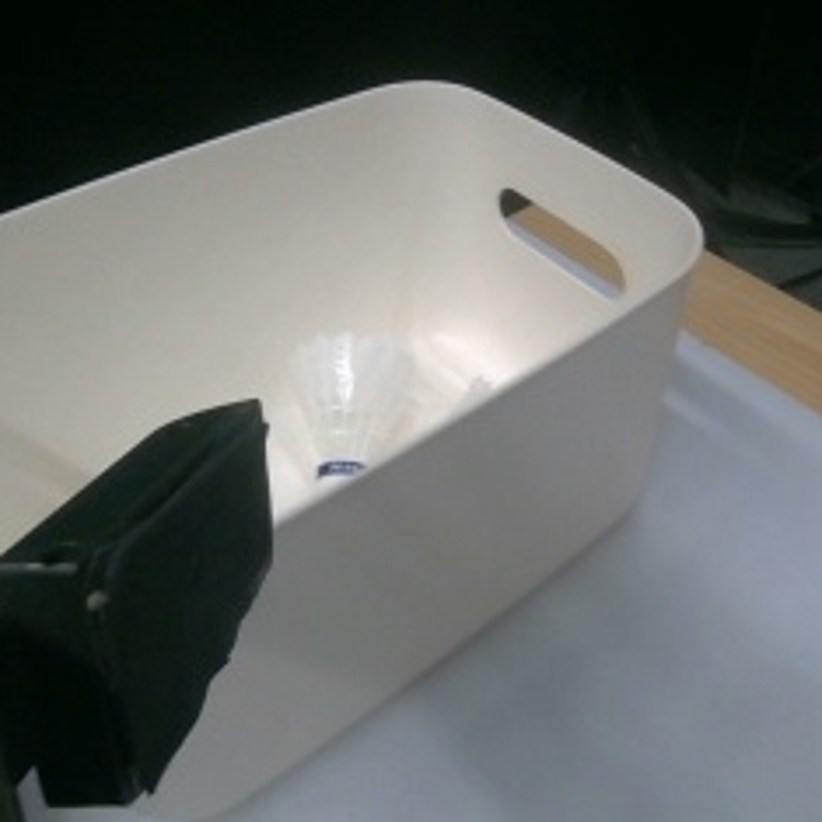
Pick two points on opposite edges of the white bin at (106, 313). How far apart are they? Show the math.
True span ~ 22.6 cm
Edge pixels: (182, 151), (378, 701)
Span in the image = sqrt((378 - 182)**2 + (701 - 151)**2) = 584 px
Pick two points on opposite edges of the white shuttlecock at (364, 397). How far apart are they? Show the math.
True span ~ 5.8 cm
Edge pixels: (305, 414), (410, 385)
Span in the image = sqrt((410 - 305)**2 + (414 - 385)**2) = 109 px
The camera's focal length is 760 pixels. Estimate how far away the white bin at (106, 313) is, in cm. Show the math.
Distance from the camera = focal length * true span / span in the image = 760 * 22.6 / 584 = 29.4 cm
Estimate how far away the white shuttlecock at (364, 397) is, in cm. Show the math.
Distance from the camera = focal length * true span / span in the image = 760 * 5.8 / 109 = 40.4 cm
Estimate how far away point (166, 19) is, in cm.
110.0
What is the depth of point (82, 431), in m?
0.33
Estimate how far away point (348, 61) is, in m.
1.31
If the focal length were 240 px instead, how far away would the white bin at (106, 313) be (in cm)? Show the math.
Distance from the camera = focal length * true span / span in the image = 240 * 22.6 / 584 = 9.3 cm
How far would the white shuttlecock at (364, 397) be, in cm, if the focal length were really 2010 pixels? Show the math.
Distance from the camera = focal length * true span / span in the image = 2010 * 5.8 / 109 = 107.0 cm
